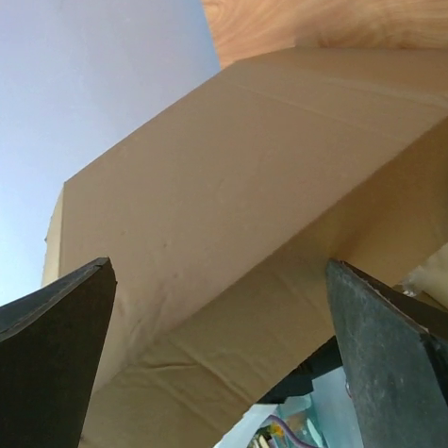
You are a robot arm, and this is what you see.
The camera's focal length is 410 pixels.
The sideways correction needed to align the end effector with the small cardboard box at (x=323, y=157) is 0.044m right.
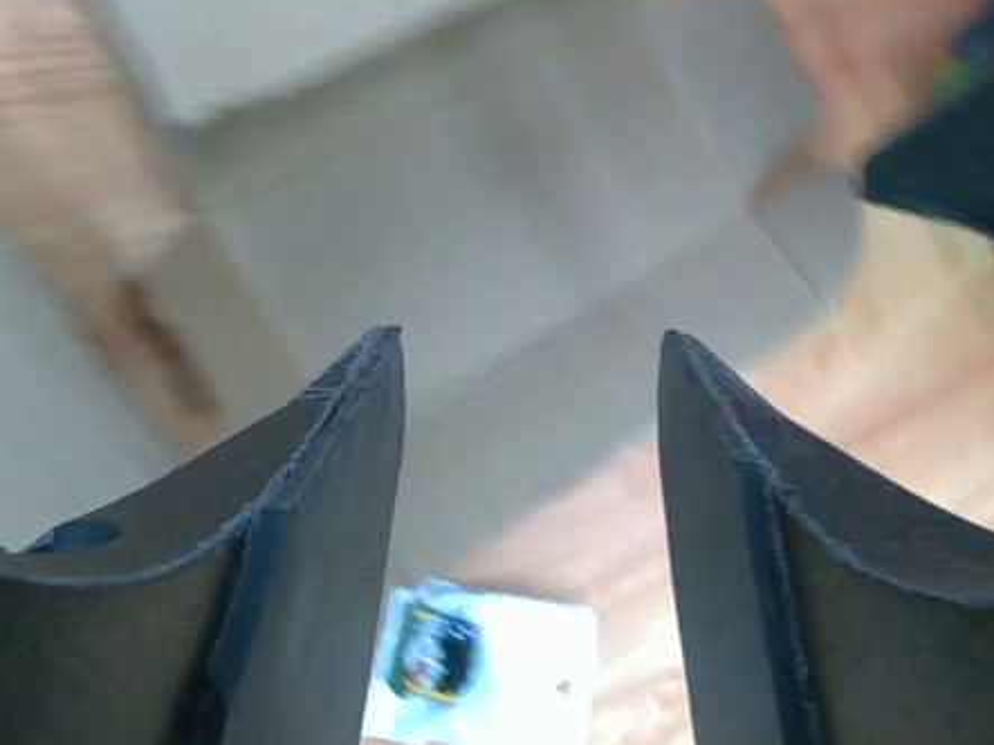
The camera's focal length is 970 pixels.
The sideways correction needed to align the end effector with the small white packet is 0.005m left.
